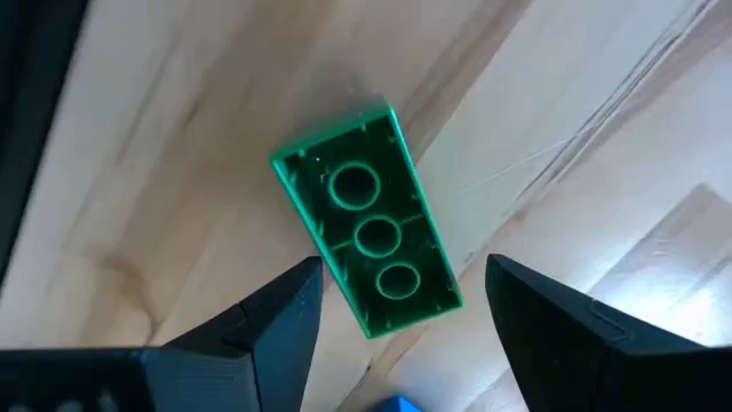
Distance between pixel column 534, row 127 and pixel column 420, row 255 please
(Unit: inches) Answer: 2 in
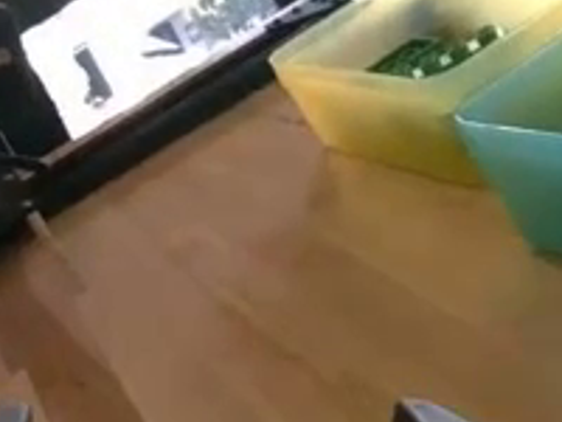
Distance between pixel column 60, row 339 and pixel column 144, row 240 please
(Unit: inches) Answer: 4 in
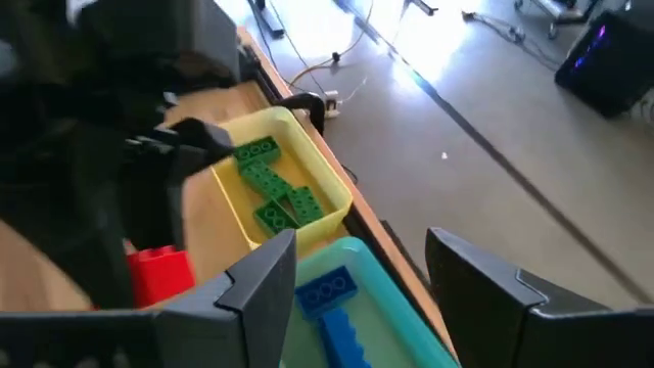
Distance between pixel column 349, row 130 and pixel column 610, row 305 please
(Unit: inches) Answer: 55 in
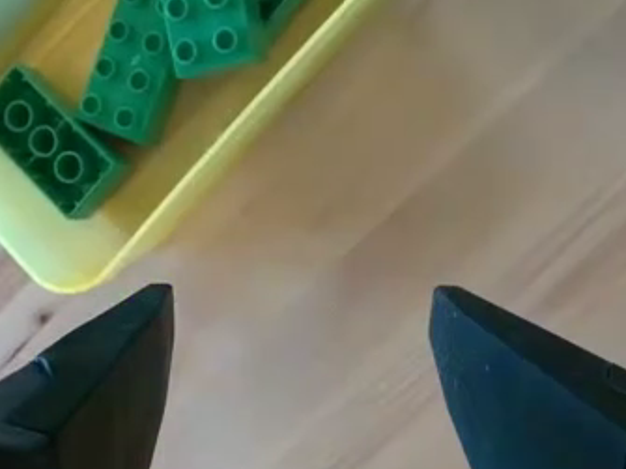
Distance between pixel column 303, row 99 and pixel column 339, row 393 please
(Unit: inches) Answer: 5 in
